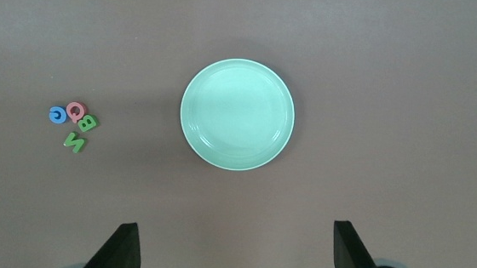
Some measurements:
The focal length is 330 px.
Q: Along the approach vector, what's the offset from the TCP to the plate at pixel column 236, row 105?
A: About 433 mm
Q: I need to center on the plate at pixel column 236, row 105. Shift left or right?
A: Left
